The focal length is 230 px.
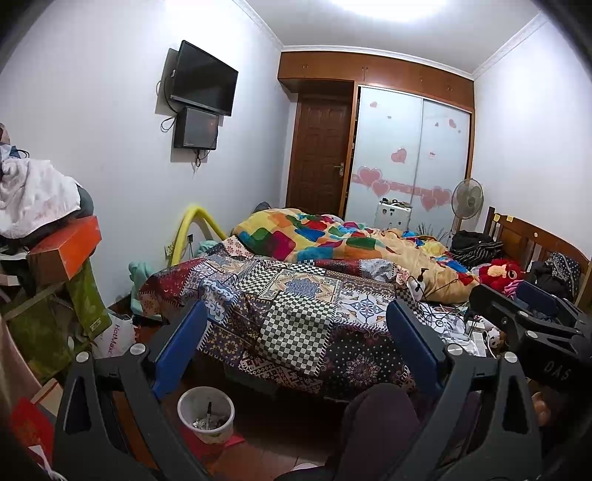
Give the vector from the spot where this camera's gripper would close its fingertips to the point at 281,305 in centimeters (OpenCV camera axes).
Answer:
(-4.7, 17.3, 55.3)

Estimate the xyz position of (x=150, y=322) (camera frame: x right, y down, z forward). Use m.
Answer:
(-0.847, 0.483, 1.052)

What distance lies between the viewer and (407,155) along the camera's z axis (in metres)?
2.294

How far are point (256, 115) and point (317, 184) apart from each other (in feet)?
4.698

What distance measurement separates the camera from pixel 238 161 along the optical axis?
2111mm

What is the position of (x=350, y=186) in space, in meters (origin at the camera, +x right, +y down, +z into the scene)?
(0.637, -0.611, 2.576)

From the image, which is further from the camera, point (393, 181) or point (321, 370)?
point (393, 181)

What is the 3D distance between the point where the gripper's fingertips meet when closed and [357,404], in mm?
407

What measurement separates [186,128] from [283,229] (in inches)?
36.71

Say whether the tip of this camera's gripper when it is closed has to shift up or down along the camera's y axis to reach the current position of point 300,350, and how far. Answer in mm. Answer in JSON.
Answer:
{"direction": "down", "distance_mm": 288}

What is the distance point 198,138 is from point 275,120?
163.4 centimetres

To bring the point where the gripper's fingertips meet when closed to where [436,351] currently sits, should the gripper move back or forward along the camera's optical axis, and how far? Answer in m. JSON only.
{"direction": "back", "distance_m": 0.053}

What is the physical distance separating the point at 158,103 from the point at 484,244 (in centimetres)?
241.3

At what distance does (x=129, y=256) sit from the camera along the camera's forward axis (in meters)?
1.104

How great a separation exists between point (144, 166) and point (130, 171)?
0.369 feet

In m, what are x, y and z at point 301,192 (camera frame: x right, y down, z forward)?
(0.076, -0.700, 3.412)

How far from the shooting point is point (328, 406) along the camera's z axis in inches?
29.65

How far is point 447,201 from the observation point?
7.500 ft

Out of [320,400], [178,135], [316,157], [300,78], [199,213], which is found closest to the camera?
[320,400]

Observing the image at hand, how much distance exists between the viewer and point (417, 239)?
5.125 feet

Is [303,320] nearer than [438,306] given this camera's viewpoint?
Yes

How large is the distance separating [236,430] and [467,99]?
3.600 metres

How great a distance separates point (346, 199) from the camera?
103.67 inches

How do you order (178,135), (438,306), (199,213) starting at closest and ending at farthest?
(438,306) < (178,135) < (199,213)

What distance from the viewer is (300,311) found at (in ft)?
2.187

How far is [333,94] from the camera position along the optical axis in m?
2.784

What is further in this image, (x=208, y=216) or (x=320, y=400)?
(x=208, y=216)
